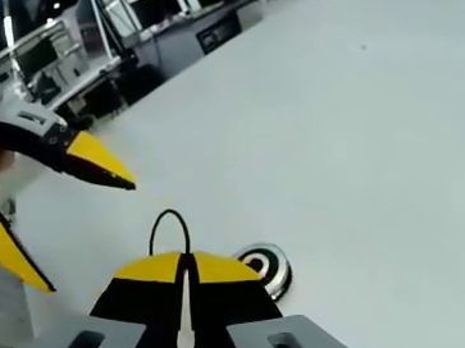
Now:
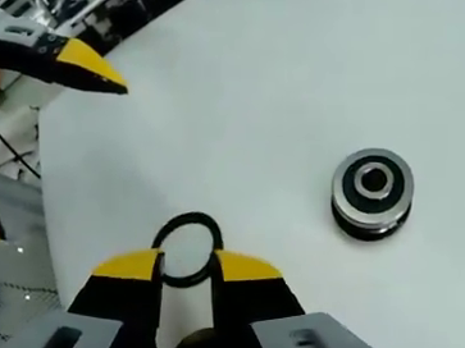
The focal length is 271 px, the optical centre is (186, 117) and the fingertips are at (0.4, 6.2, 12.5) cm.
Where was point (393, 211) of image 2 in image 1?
[275, 281]
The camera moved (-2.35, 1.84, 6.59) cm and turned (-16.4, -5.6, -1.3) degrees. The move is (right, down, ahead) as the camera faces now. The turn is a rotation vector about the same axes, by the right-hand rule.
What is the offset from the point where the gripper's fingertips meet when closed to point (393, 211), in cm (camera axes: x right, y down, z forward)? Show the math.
Match in image 1: (275, 281)
Lens distortion: too large to triangulate
Depth by eye ≈ 8.5 cm
Right of the camera ≈ 8.8 cm
Down from the camera ≈ 4.0 cm
Offset = (right, down, depth) - fingertips = (8.8, 4.0, 8.5) - (0.4, 6.2, 12.5) = (8.4, -2.2, -4.0) cm
Between the fingers? no
